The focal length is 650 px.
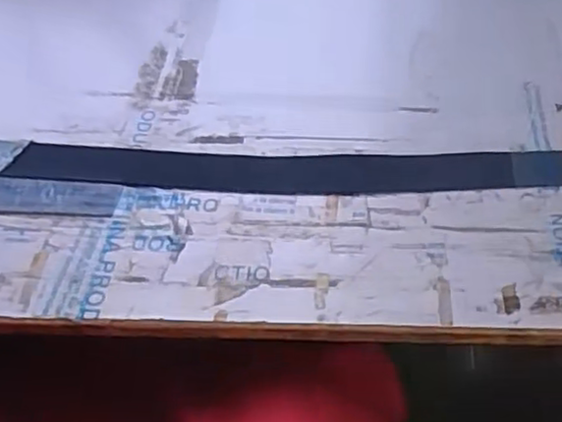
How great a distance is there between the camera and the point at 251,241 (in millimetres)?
543

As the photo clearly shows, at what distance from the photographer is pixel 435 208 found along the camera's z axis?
1.767 ft

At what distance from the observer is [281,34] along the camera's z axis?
999 mm

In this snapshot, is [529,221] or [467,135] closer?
[529,221]

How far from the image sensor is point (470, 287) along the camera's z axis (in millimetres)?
498

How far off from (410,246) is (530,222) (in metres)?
0.104

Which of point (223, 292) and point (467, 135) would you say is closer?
point (223, 292)

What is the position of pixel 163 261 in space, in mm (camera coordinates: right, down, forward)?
(-87, 36, 543)

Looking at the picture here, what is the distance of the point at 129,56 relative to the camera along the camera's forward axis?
1032mm

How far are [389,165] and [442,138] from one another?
0.059 meters

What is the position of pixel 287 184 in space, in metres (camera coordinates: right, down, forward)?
(0.008, -0.024, 0.566)

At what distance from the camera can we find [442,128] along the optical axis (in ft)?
1.911

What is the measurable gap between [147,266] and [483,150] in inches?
11.72

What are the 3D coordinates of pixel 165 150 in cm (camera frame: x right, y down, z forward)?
(-9.8, -5.6, 60.3)

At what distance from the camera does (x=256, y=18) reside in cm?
99.5

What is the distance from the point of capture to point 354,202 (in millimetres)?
550

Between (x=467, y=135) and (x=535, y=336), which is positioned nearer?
(x=535, y=336)

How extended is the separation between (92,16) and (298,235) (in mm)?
649

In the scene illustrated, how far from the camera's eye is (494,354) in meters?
0.704

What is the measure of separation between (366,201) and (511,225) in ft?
0.403

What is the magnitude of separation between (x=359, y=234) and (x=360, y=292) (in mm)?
51
